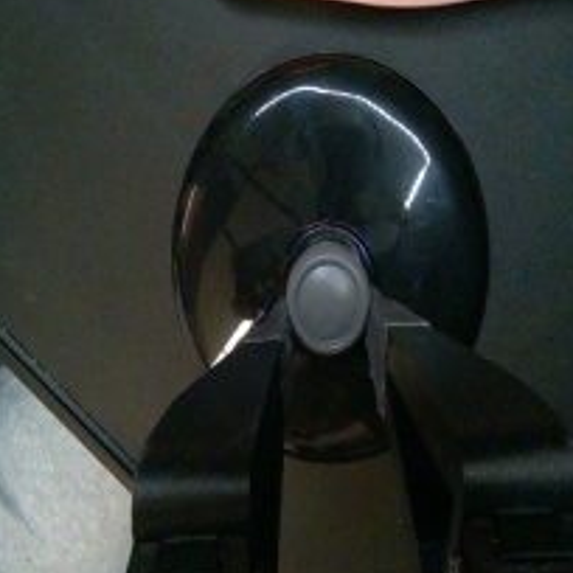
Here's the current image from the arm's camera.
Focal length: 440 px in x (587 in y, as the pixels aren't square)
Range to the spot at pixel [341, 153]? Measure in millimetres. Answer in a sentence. The camera is separated from the spot at pixel [341, 153] by 138 millimetres.
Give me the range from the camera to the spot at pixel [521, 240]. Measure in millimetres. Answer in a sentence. From where the picture was taken, the spot at pixel [521, 240] is about 163 millimetres away.
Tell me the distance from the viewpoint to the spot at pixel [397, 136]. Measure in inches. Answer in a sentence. Measured from the camera, the spot at pixel [397, 136] is 5.4 inches away.
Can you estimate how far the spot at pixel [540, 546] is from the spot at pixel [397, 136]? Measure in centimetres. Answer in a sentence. The vector from the spot at pixel [397, 136] to the spot at pixel [540, 546] has a length of 9.5 centimetres.
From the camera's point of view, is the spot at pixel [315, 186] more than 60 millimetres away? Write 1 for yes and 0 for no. 1
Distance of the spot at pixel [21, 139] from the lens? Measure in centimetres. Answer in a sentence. The range from the camera to the spot at pixel [21, 139] is 19.0 centimetres.
